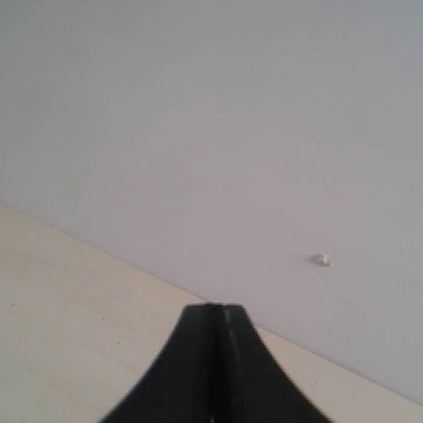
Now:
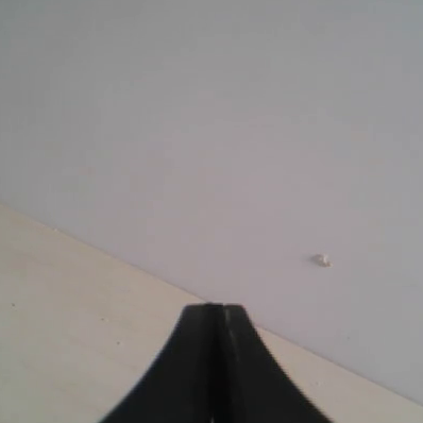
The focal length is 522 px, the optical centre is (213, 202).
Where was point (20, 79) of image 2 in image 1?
[20, 79]
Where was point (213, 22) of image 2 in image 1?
[213, 22]
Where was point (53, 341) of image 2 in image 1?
[53, 342]
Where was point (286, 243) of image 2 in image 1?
[286, 244]
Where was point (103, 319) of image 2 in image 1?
[103, 319]
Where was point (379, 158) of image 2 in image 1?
[380, 159]
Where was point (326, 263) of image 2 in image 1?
[326, 263]
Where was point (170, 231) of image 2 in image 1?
[170, 231]
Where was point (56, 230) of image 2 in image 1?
[56, 230]
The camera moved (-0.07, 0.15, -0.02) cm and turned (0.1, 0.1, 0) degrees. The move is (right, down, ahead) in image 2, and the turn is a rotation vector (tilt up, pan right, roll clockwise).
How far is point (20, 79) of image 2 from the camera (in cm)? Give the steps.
Match in image 1: (20, 79)
Lens distortion: small
With the camera's turn undone = (20, 79) rotated by (-0.1, -0.1, 0) degrees = (19, 80)
Shift in x = 19 − 20 = -1 px, too small to triangulate
Estimated depth ≈ 65.9 cm
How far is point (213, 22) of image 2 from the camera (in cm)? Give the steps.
Match in image 1: (213, 22)
Lens distortion: small
With the camera's turn undone = (213, 22) rotated by (-0.1, -0.1, 0) degrees = (212, 23)
Shift in x = 212 − 213 = -1 px, too small to triangulate
Estimated depth ≈ 60.3 cm
